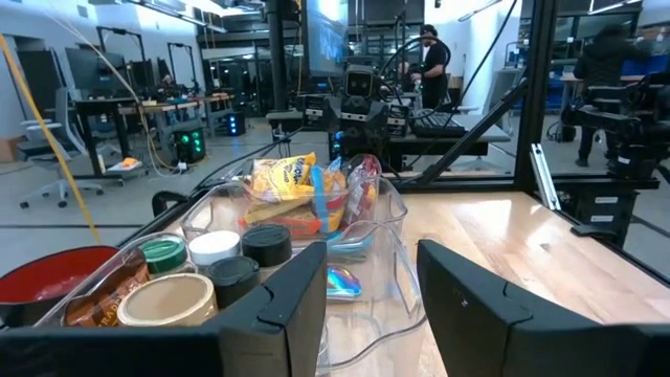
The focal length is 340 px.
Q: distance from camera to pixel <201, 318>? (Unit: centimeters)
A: Approximately 21.3 cm
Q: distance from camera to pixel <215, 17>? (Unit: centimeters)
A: Approximately 520.8 cm
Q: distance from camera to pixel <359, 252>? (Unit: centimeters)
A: Approximately 50.6 cm
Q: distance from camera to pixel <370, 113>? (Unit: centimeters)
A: Approximately 54.8 cm
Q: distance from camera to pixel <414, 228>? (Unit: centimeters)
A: Approximately 58.1 cm
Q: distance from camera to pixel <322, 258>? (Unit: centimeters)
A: Approximately 9.2 cm
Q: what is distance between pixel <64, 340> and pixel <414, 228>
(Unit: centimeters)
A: Approximately 57.0 cm
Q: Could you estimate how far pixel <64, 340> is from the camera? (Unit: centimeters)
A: Approximately 3.5 cm
